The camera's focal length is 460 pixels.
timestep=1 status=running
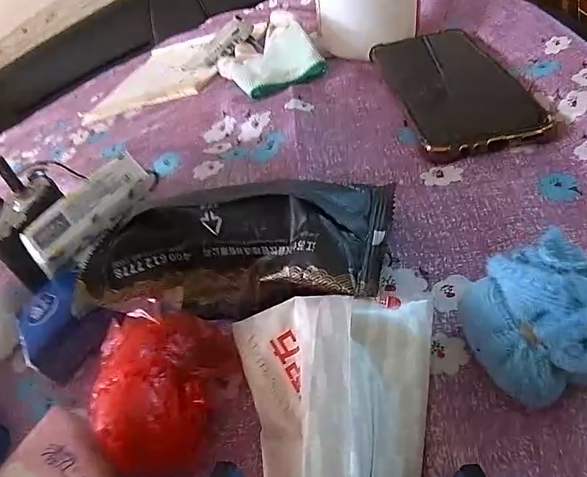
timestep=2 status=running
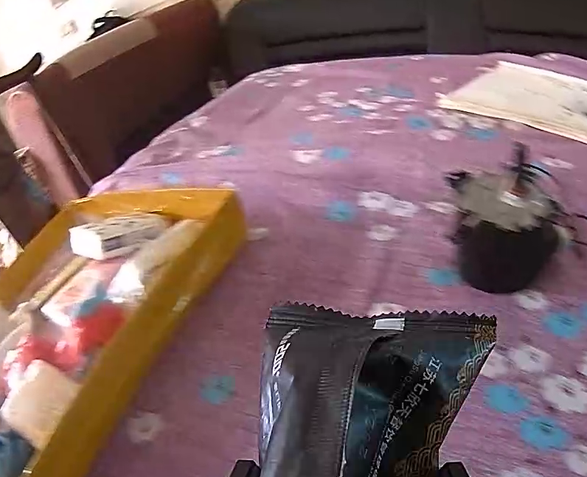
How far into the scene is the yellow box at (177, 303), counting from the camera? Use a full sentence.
Relative to the camera, the yellow box at (177, 303) sits at a depth of 11.6 in.
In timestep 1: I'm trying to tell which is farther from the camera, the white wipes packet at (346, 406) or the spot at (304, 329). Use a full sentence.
Seen from the camera, of the white wipes packet at (346, 406) and the spot at (304, 329) the further one is the spot at (304, 329).
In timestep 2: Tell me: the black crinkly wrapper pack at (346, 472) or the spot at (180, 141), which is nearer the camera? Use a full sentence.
Comparing the black crinkly wrapper pack at (346, 472) and the spot at (180, 141), the smaller distance from the camera belongs to the black crinkly wrapper pack at (346, 472).
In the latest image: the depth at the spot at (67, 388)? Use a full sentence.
The spot at (67, 388) appears at a camera distance of 9.6 in.
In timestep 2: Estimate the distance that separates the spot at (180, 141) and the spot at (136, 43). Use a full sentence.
The spot at (136, 43) lies at a distance from the spot at (180, 141) of about 45.0 in.
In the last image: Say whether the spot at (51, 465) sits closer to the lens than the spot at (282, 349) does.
no
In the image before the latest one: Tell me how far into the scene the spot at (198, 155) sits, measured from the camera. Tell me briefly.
The spot at (198, 155) sits 12.1 in from the camera.
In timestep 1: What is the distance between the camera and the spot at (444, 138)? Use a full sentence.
The z-distance from the camera to the spot at (444, 138) is 8.9 in.
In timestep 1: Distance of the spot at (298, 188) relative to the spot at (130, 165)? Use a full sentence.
The 3D distance between the spot at (130, 165) and the spot at (298, 188) comes to 4.4 in.
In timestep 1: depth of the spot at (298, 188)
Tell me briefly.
The camera depth at the spot at (298, 188) is 6.7 in.
